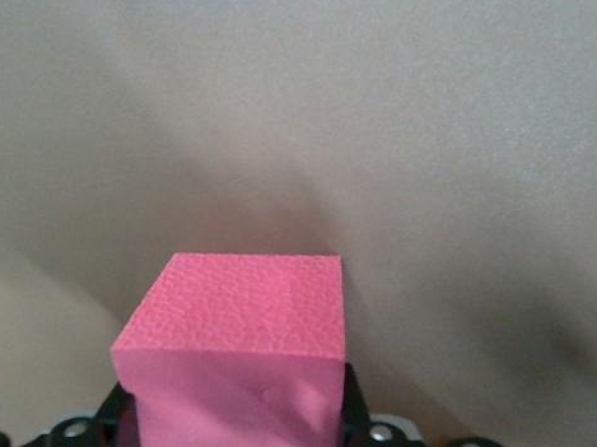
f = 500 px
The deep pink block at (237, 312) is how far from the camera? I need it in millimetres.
approx. 140 millimetres
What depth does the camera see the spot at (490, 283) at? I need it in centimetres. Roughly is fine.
approx. 17 centimetres
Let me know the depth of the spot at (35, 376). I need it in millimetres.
approx. 202 millimetres
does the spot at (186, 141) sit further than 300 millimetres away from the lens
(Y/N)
N
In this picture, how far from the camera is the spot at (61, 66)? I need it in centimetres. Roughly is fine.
approx. 16 centimetres
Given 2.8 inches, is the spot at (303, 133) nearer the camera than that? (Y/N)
N
